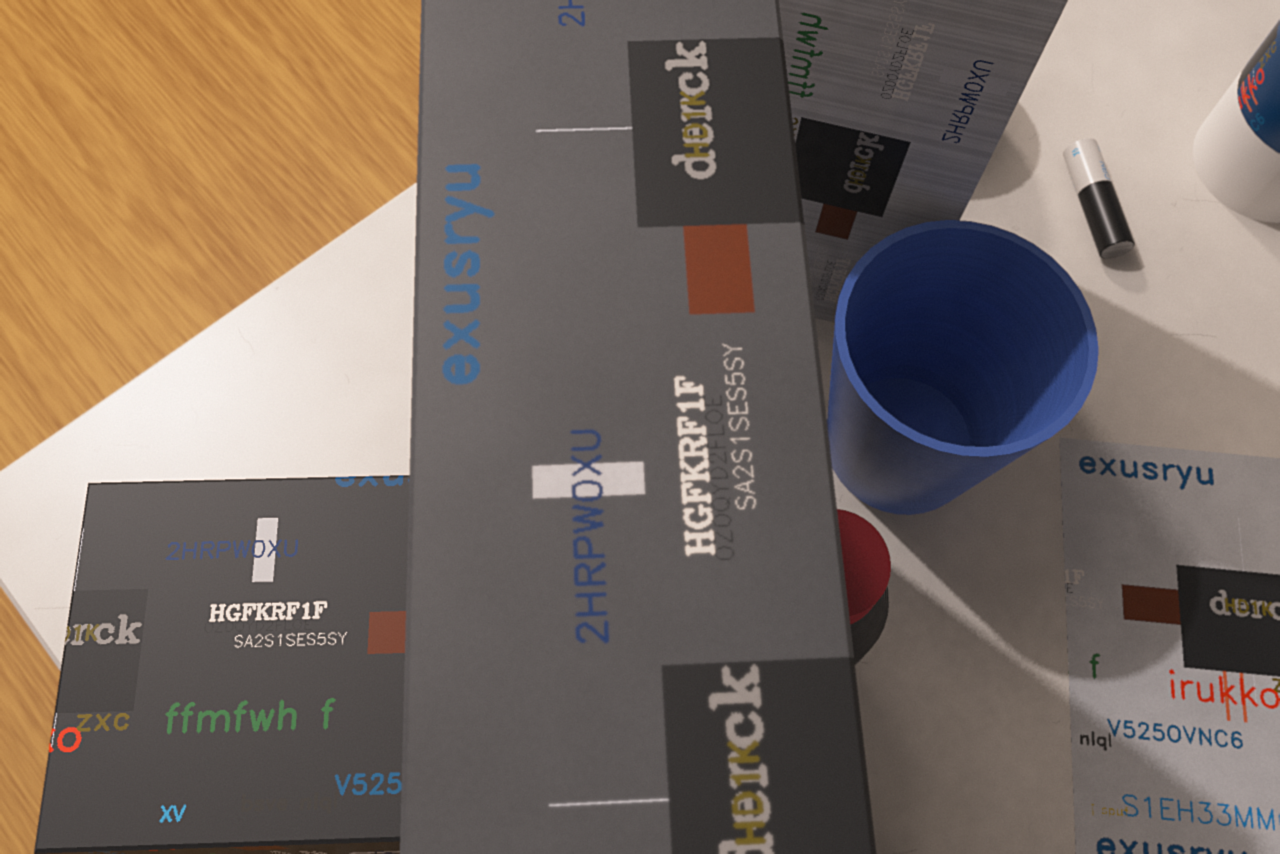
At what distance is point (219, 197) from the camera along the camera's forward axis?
120.7 cm

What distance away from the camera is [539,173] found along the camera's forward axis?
0.177 meters

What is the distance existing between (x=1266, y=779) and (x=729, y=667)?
1.158 ft

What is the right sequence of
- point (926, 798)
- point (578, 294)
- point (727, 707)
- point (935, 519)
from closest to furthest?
point (727, 707) < point (578, 294) < point (926, 798) < point (935, 519)

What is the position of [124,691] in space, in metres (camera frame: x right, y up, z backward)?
(-0.096, -0.049, -0.226)

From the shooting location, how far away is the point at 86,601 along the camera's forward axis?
0.233 metres

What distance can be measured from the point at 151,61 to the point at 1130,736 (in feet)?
3.903

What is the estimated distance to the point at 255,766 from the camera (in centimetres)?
22.2

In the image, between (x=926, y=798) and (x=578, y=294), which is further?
(x=926, y=798)

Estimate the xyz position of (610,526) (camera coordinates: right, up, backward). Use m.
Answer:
(-0.004, -0.013, -0.157)

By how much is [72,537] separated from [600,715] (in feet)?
1.185

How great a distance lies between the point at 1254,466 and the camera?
465mm

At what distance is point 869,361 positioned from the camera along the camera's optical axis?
1.490ft

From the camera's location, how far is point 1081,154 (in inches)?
19.75

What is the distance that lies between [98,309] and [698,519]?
1136 mm

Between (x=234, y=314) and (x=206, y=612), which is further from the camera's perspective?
(x=234, y=314)

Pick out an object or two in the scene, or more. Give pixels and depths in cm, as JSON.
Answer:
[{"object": "battery", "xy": [1098, 198], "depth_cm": 49.4}]

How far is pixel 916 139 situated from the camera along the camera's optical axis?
36.9 centimetres
